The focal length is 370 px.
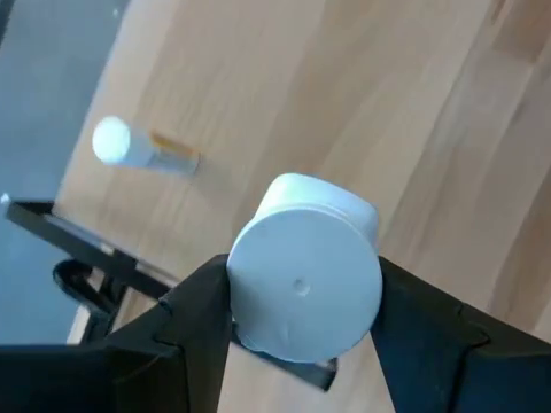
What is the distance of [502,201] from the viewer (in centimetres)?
32.2

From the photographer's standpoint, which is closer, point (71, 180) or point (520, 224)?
point (71, 180)

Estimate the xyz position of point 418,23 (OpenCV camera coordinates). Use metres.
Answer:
(0.075, -0.095, 0.194)

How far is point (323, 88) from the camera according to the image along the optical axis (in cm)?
20.4

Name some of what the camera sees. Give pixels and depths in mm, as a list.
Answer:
- white-capped bottle [303,281]: 91 mm
- small white-capped vial [115,140]: 150 mm

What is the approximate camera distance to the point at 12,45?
1399 millimetres

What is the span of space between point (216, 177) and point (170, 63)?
0.07m

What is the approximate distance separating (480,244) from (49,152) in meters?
1.48

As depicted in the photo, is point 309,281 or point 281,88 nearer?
point 309,281

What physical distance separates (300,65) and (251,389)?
31.1 cm

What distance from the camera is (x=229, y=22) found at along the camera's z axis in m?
0.21

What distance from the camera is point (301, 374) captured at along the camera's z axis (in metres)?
0.18

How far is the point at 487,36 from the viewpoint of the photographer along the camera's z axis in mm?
323

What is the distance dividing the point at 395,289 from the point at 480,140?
29.5 cm

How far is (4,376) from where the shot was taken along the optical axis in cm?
3.4

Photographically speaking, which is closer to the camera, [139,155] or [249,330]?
[249,330]

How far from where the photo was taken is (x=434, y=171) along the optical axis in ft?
1.09

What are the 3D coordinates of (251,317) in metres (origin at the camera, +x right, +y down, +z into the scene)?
(-0.006, 0.028, 0.093)
